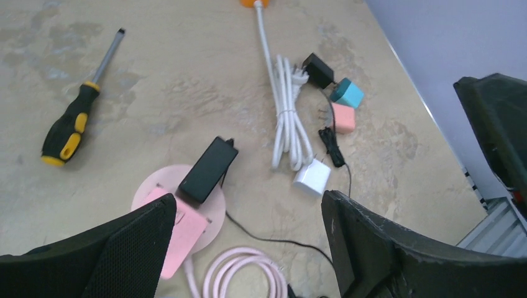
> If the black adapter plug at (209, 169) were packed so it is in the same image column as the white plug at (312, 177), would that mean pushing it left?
no
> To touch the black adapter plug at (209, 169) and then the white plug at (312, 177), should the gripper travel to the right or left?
right
